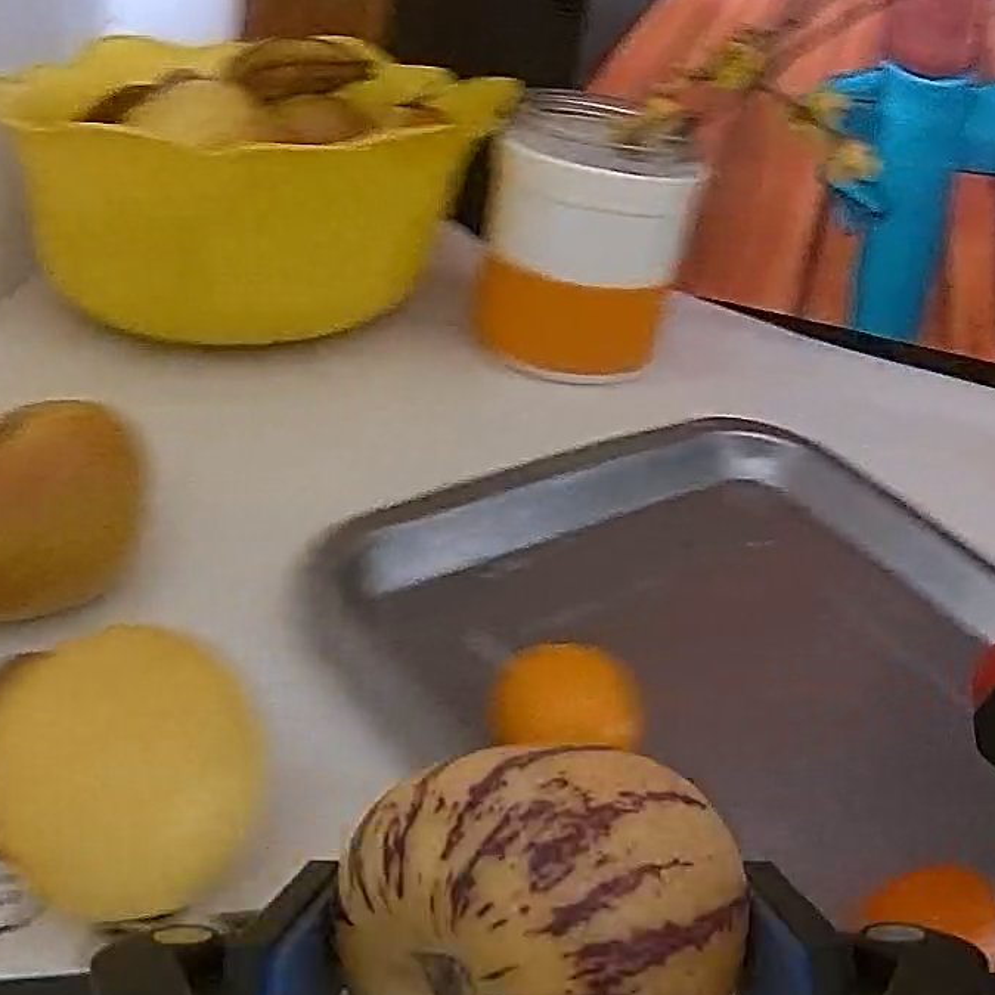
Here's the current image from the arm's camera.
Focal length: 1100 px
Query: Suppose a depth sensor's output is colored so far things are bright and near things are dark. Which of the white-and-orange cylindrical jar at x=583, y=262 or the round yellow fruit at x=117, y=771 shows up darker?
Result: The round yellow fruit
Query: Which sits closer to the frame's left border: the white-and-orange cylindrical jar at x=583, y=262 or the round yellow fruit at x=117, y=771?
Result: The round yellow fruit
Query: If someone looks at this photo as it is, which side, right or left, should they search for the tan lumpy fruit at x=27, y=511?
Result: Left
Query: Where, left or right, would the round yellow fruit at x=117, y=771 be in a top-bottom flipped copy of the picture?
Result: Left
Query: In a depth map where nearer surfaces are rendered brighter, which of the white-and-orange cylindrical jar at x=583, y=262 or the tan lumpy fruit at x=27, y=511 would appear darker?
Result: The white-and-orange cylindrical jar
